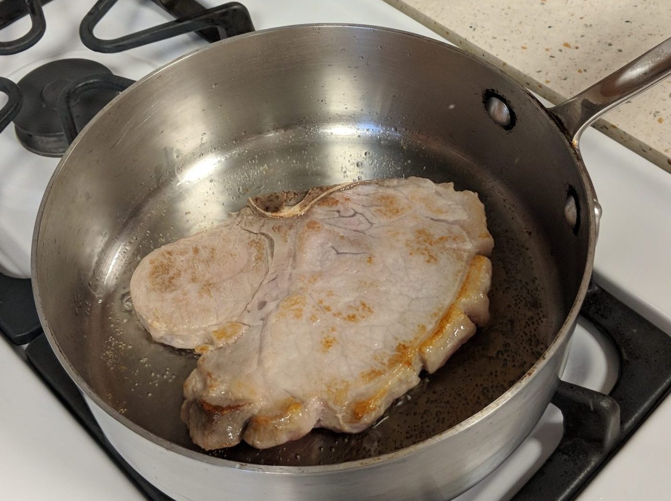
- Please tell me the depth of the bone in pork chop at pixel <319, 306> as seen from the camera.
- 16.3 inches.
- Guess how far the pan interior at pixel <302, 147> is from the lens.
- 20.1 inches.
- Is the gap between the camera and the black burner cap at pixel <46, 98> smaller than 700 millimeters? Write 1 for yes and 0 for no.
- 1
